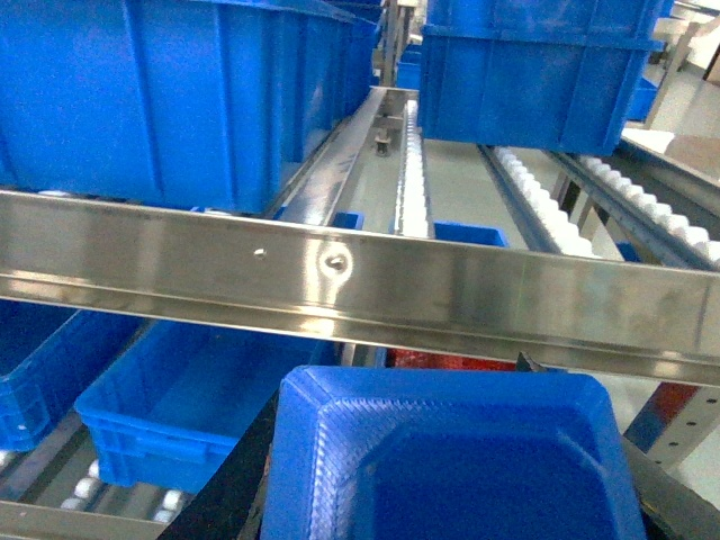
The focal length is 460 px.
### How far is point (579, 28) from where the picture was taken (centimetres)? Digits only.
66

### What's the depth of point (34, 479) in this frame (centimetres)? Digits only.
70

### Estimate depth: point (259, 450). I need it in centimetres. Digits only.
7

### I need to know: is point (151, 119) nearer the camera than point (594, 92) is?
Yes

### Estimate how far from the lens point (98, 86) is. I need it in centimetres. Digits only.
34

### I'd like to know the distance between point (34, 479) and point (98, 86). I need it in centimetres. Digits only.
66

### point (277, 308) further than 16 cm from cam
Yes

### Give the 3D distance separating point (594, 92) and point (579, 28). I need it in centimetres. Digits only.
10

